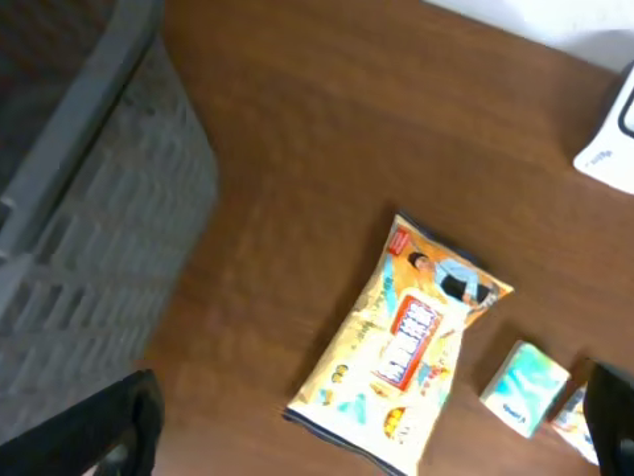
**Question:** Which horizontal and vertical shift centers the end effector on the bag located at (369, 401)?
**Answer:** left: 1 centimeter / down: 24 centimeters

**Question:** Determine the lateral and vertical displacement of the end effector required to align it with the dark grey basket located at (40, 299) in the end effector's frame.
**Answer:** left: 17 centimeters and down: 5 centimeters

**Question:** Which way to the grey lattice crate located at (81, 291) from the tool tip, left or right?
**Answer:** left

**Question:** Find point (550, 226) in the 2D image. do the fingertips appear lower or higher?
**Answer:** lower

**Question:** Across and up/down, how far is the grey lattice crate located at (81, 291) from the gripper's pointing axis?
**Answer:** left: 17 centimeters and down: 6 centimeters

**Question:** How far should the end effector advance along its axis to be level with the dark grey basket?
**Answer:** 10 centimeters

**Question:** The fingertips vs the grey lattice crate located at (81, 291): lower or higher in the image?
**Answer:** lower

